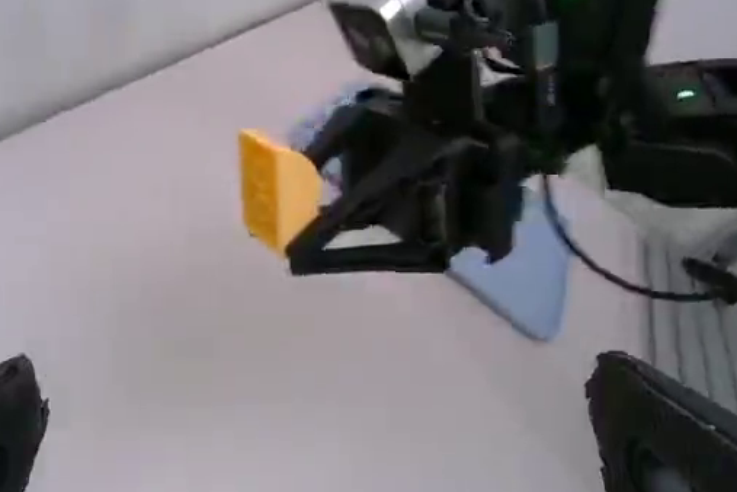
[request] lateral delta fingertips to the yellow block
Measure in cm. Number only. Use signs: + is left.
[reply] 1.4
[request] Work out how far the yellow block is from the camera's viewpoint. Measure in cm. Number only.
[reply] 22.5
